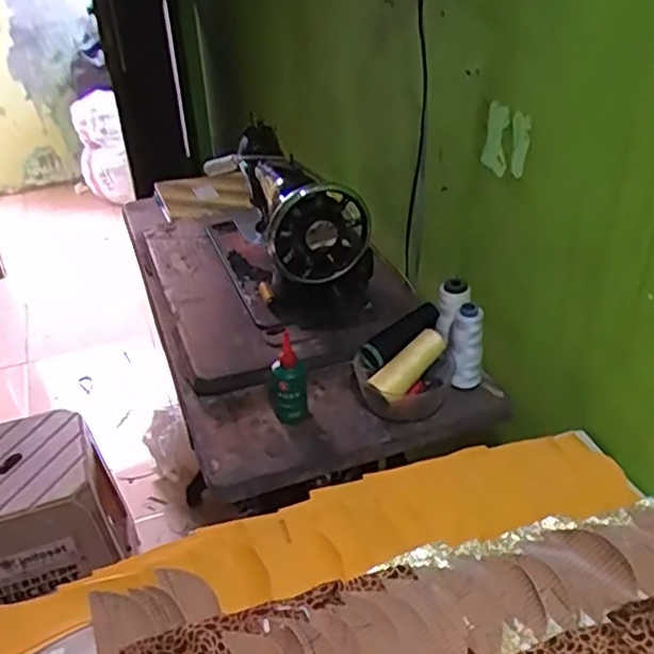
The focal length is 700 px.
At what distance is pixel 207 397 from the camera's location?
3.046 ft

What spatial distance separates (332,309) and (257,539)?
0.42 meters

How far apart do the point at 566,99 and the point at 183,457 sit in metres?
1.31

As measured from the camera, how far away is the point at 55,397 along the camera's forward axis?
7.277 feet

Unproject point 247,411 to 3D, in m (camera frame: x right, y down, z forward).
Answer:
(-0.102, 0.109, 0.903)

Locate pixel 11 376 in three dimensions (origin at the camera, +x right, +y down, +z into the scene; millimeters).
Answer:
(-1079, 169, 2390)

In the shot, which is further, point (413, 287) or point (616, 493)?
point (413, 287)

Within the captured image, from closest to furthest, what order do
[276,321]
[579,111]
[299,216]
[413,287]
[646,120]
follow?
[646,120], [579,111], [299,216], [276,321], [413,287]

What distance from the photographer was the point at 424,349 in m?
0.88

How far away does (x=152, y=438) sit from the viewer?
1827 millimetres

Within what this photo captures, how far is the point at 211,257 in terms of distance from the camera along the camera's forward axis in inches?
50.03

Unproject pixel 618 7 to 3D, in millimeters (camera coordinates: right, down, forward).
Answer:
(270, -295, 648)

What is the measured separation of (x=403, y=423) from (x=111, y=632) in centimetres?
40.2

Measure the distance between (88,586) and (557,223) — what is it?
63.9cm

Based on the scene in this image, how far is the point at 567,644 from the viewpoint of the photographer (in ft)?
1.95

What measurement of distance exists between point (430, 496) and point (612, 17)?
1.657 ft

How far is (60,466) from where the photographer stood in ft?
4.45

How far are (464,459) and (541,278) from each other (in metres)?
0.26

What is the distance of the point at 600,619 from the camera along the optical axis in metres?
0.62

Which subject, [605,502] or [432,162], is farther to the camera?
[432,162]

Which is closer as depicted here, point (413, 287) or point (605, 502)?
point (605, 502)

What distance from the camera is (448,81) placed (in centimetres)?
95.9

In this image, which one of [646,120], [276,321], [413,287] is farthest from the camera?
[413,287]
